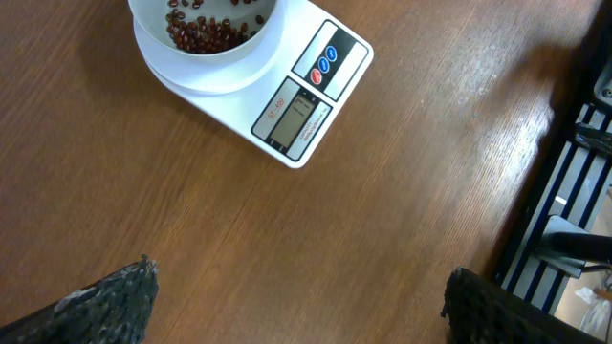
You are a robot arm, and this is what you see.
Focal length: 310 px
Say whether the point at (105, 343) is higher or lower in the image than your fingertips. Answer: lower
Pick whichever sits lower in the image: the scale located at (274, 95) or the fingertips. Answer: the fingertips
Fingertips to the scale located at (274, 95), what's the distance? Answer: ~9.4 inches
